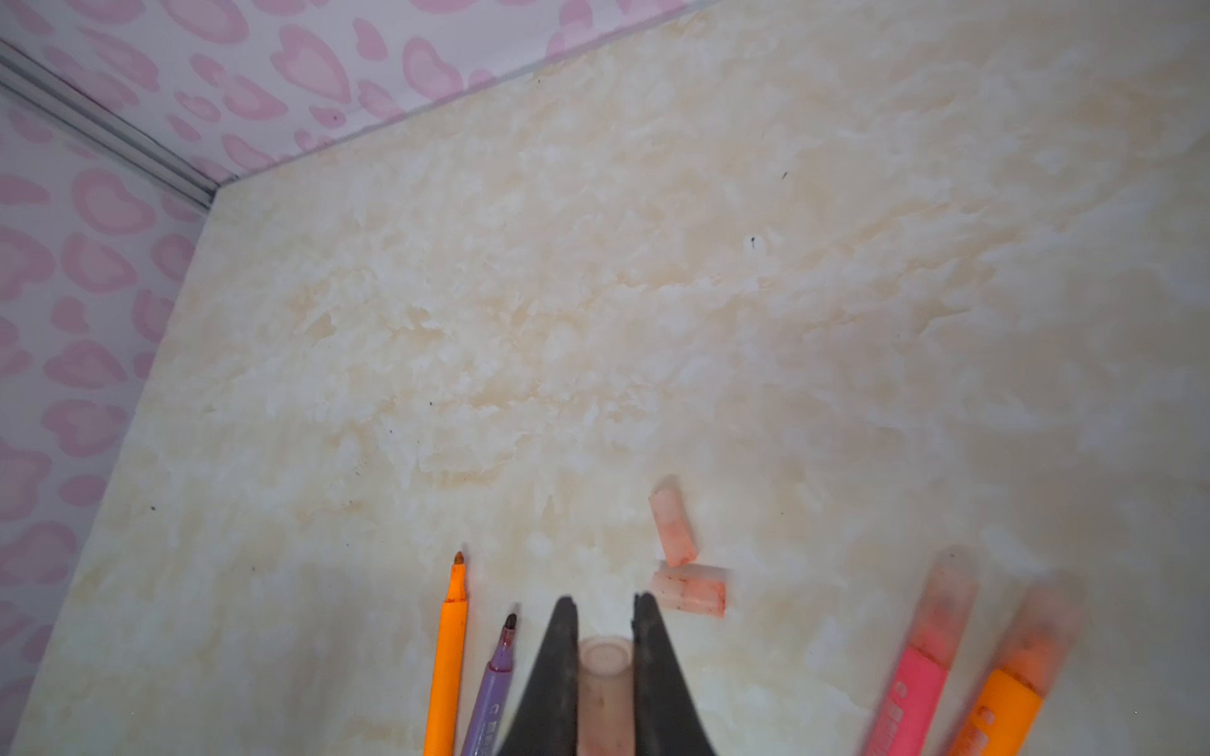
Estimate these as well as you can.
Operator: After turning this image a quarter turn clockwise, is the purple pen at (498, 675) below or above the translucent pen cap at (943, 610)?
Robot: Above
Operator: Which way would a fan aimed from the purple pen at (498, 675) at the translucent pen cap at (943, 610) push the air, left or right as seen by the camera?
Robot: Right
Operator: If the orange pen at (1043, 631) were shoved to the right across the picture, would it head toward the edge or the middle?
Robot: The edge
